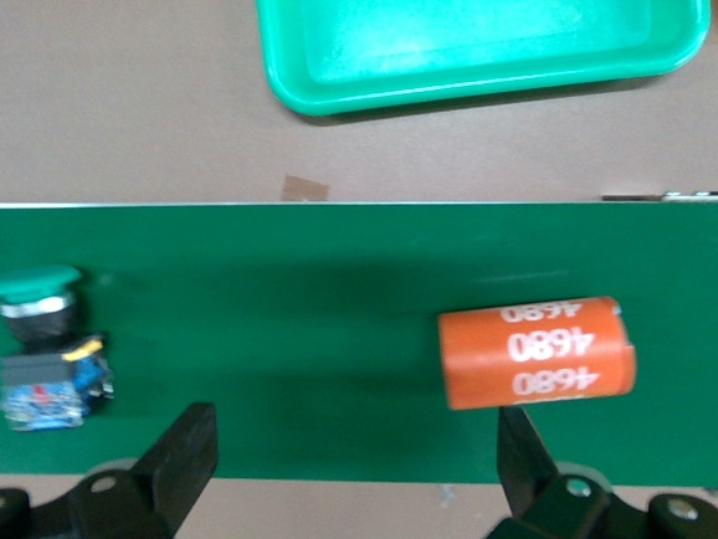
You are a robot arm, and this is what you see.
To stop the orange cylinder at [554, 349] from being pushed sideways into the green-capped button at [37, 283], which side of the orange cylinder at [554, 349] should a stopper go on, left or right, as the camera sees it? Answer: Left.
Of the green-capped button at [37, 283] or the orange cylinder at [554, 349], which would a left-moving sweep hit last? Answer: The green-capped button.
